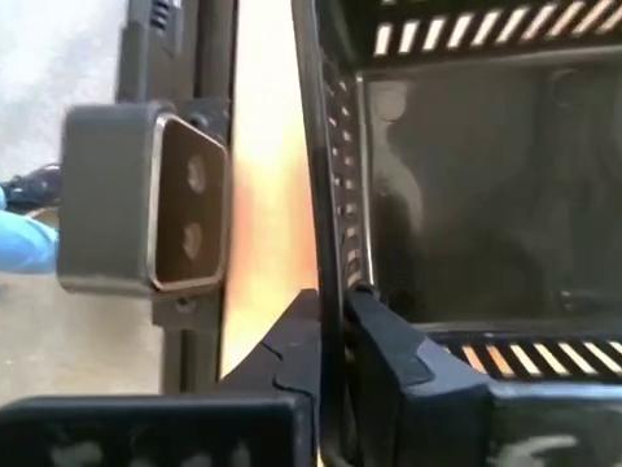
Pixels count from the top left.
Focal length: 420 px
- Where along the depth axis is the point at (230, 362), counting from the camera?
- 13.9 centimetres.
- Work out how far the point at (246, 173) is from the camera's viewpoint.
- 14.1 centimetres.
- which is deeper the point at (563, 287) or the point at (86, 188)
- The point at (563, 287).
- what is distance of the point at (499, 310) to the camera
- 13.5 centimetres.
- In this image, is the point at (266, 149) over 30 centimetres away from the camera? (yes/no)
- No.
- What depth does the camera see the point at (399, 119) at?
- 14.0 centimetres.
- The point at (499, 310) is how far from the point at (86, 188)?
- 12.3 centimetres.
